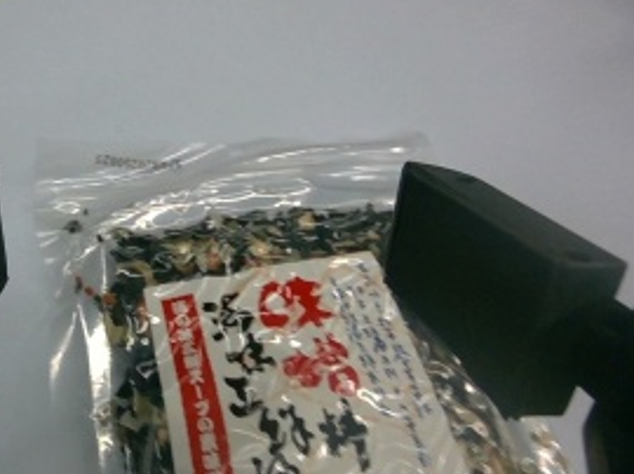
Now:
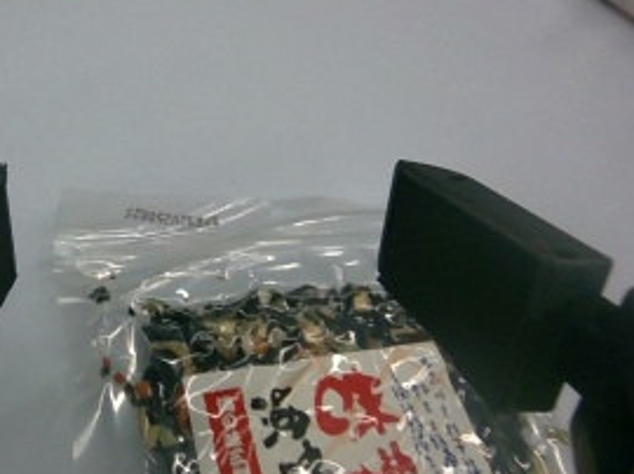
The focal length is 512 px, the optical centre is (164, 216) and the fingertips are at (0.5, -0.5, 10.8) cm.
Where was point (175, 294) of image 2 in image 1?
[138, 222]
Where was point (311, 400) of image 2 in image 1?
[255, 301]
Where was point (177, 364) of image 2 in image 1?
[139, 279]
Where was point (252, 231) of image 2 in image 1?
[210, 169]
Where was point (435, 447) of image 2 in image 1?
[367, 335]
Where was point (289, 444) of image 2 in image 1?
[235, 337]
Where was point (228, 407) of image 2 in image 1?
[182, 309]
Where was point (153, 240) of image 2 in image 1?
[121, 182]
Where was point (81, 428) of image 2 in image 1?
[59, 337]
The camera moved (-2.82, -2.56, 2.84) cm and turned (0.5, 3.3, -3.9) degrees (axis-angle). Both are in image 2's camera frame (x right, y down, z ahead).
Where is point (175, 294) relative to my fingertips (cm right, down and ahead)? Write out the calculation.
Same point in image 1: (138, 222)
Lens distortion: small
Without the rotation = (138, 222) rotated by (-0.5, -3.3, 3.9) degrees = (108, 224)
Parallax in y = 224 - 294 = -70 px
Pixels from centre = 224 - 216 = 8 px
Depth = (focal length * move down - pixels from centre * move ahead) / parallax = (512 * (-2.56) - 8 * 2.84) / (-70) = (-1310.72 - 22.72) / (-70) = -1333.44 / (-70) = 19.0 cm
Right of the camera = (x - centre x) * depth / focal length = (175 - 164) * 19.0 / 512 = 0.4 cm
Down from the camera = (y - centre y) * depth / focal length = (294 - 216) * 19.0 / 512 = 2.9 cm
Offset = (right, down, depth) - fingertips = (0.4, 2.9, 19.0) - (0.5, -0.5, 10.8) = (-0.1, 3.4, 8.2) cm
Between the fingers? no
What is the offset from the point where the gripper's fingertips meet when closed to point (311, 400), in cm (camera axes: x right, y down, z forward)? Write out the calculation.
Same point in image 1: (255, 301)
Lens distortion: small
Without the rotation = (255, 301) rotated by (-0.5, -3.3, 3.9) degrees = (219, 310)
Parallax in x = 219 - 311 = -92 px
Pixels from centre = 219 - 164 = 55 px
Depth = (focal length * move right - pixels from centre * move ahead) / parallax = (512 * (-2.82) - 55 * 2.84) / (-92) = (-1443.84 - 156.2) / (-92) = -1600.04 / (-92) = 17.4 cm
Right of the camera = (x - centre x) * depth / focal length = (311 - 164) * 17.4 / 512 = 5.0 cm
Down from the camera = (y - centre y) * depth / focal length = (400 - 216) * 17.4 / 512 = 6.3 cm
Offset = (right, down, depth) - fingertips = (5.0, 6.3, 17.4) - (0.5, -0.5, 10.8) = (4.5, 6.8, 6.6) cm
Between the fingers? no
